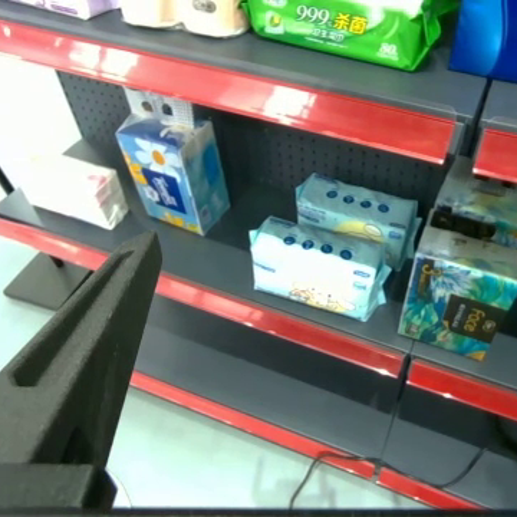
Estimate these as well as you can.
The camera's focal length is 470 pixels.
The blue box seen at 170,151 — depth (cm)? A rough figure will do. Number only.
73
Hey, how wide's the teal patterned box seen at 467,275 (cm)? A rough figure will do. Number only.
13
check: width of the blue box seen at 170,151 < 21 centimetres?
yes
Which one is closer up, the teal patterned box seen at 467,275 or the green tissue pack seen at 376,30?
green tissue pack
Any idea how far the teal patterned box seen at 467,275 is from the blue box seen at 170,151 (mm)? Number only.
476
